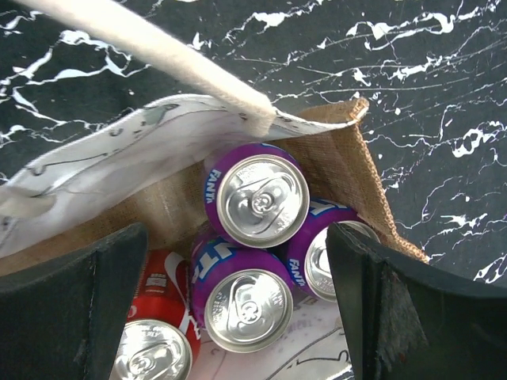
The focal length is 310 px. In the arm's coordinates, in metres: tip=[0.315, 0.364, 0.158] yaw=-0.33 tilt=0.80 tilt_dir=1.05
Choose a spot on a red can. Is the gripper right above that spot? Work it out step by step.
Red can: at (162, 294)
Spot straight below the gripper: (229, 218)
Offset right in the picture ≈ -0.040 m
Offset up in the picture ≈ -0.051 m
Picture right, in the arm's axes = (cos(yaw), sin(yaw)) = (cos(-0.33), sin(-0.33)) = (0.946, -0.324)
Picture up, in the arm's axes = (-sin(yaw), cos(yaw)) = (0.324, 0.946)
Move = offset right × picture right + offset up × picture up = -0.040 × (0.946, -0.324) + (-0.051) × (0.324, 0.946) = (-0.054, -0.035) m
Target = tip + move = (0.315, 0.364) + (-0.054, -0.035) = (0.261, 0.329) m
Length of the move = √((-0.054)² + (-0.035)²) = 0.064 m
Lined up (within 0.02 m)? 0.064 ≥ 0.02, so no
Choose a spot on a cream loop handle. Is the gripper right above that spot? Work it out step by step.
Cream loop handle: at (104, 19)
Spot straight below the gripper: (229, 218)
Offset right in the picture ≈ -0.041 m
Offset up in the picture ≈ 0.062 m
Picture right, in the arm's axes = (cos(yaw), sin(yaw)) = (cos(-0.33), sin(-0.33)) = (0.946, -0.324)
Picture up, in the arm's axes = (-sin(yaw), cos(yaw)) = (0.324, 0.946)
Move = offset right × picture right + offset up × picture up = -0.041 × (0.946, -0.324) + 0.062 × (0.324, 0.946) = (-0.019, 0.072) m
Target = tip + move = (0.315, 0.364) + (-0.019, 0.072) = (0.296, 0.436) m
Length of the move = √((-0.019)² + 0.072²) = 0.074 m
Lined up (within 0.02 m)? 0.074 ≥ 0.02, so no
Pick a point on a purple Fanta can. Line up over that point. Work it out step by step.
Purple Fanta can: at (256, 188)
Spot straight below the gripper: (229, 218)
Offset right in the picture ≈ 0.014 m
Offset up in the picture ≈ 0.017 m
Picture right, in the arm's axes = (cos(yaw), sin(yaw)) = (cos(-0.33), sin(-0.33)) = (0.946, -0.324)
Picture up, in the arm's axes = (-sin(yaw), cos(yaw)) = (0.324, 0.946)
Move = offset right × picture right + offset up × picture up = 0.014 × (0.946, -0.324) + 0.017 × (0.324, 0.946) = (0.019, 0.012) m
Target = tip + move = (0.315, 0.364) + (0.019, 0.012) = (0.334, 0.376) m
Length of the move = √(0.019² + 0.012²) = 0.022 m
Already lined up (within 0.02 m)? 0.022 ≥ 0.02, so no
